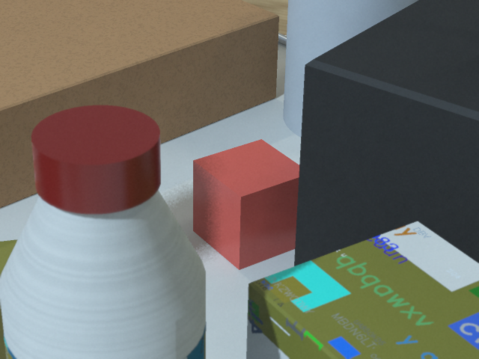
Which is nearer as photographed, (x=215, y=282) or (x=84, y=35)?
(x=215, y=282)

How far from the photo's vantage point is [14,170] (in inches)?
18.89

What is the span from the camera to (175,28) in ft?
1.776

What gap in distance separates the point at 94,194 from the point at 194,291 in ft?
0.127

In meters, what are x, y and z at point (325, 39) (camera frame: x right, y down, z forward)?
(0.040, -0.065, 0.512)

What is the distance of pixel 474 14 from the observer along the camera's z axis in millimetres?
433

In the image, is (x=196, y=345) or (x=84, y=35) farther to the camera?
(x=84, y=35)

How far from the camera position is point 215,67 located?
1.778 feet

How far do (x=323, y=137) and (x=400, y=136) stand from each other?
0.108ft

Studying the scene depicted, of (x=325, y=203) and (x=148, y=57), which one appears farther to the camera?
(x=148, y=57)

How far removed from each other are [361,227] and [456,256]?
0.087m

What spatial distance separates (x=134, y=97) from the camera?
51.2 centimetres

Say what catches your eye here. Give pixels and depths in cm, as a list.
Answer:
- bottle (102,248): 25.6 cm

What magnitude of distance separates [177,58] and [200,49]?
15 mm

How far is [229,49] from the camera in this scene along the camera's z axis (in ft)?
1.784

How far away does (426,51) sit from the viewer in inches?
15.77

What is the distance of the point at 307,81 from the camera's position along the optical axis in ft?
1.297

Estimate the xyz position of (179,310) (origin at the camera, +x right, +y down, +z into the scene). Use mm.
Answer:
(-14, 32, 266)
